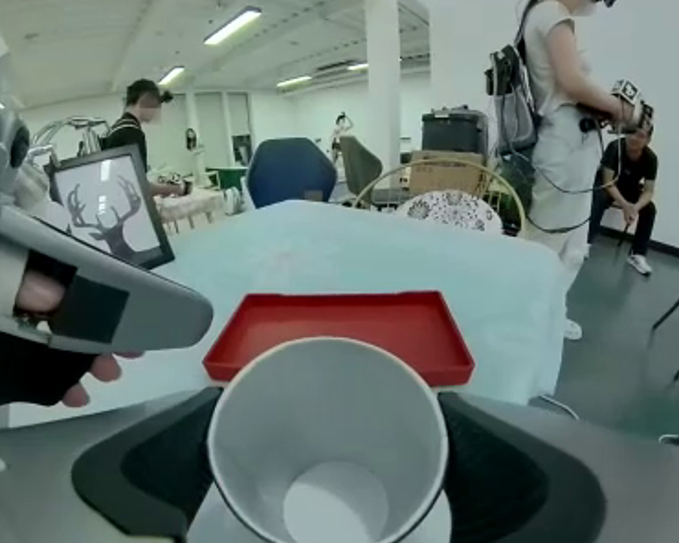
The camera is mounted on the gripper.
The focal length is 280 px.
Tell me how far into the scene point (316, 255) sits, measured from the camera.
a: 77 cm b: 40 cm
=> b
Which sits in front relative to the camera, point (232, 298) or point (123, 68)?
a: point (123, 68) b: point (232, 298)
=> b
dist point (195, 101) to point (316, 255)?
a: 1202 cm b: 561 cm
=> b
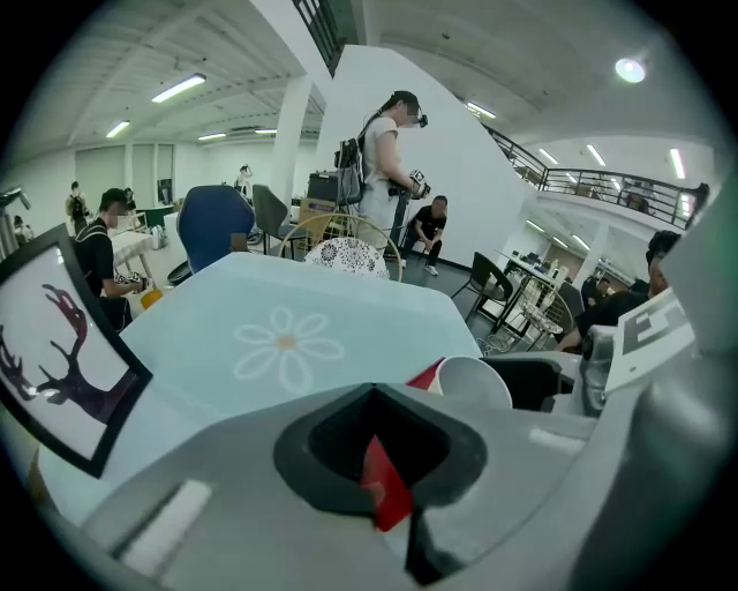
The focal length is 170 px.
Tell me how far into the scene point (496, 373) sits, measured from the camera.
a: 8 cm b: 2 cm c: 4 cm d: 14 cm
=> d
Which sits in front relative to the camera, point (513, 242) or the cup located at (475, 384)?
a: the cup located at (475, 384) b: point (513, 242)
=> a
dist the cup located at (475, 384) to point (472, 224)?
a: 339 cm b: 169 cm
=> a
